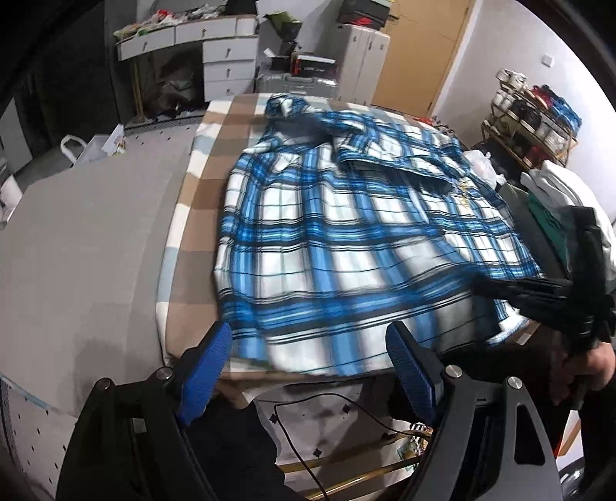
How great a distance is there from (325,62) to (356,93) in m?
0.360

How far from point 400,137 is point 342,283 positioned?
1.118ft

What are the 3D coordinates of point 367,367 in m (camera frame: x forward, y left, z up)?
(0.166, -0.045, -0.080)

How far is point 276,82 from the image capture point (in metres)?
0.935

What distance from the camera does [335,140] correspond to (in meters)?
0.309

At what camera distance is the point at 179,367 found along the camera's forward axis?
7.0 cm

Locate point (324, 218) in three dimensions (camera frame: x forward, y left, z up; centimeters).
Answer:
(23.7, -1.6, 4.4)

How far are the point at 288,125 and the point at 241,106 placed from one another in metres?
0.171

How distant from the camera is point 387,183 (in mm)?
298

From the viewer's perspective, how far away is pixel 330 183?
267 mm

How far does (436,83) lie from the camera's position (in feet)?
4.671

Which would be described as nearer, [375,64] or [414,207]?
[414,207]

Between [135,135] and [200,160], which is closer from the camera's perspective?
[200,160]

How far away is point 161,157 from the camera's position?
87.7 cm

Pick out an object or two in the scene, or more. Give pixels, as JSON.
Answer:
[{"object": "black cable", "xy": [290, 441]}, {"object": "cluttered shelf", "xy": [535, 120]}]

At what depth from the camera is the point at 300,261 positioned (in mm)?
206

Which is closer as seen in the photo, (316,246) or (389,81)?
(316,246)

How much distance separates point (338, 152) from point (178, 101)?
1427mm
